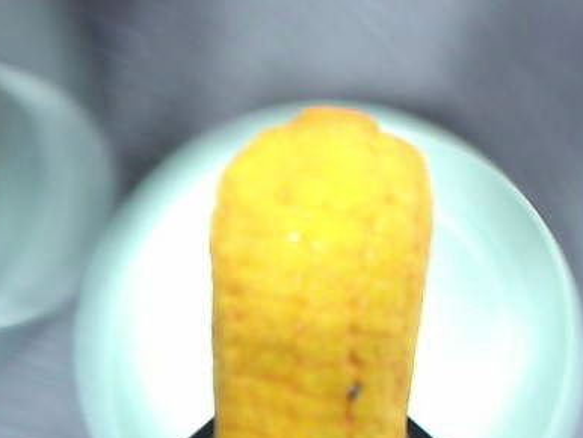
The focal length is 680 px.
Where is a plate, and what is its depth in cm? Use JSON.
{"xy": [500, 358], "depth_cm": 29.6}
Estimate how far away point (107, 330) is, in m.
0.273
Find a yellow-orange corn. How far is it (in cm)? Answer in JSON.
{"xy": [322, 215], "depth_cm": 9.1}
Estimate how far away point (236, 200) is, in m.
0.095
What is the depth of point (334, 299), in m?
0.090
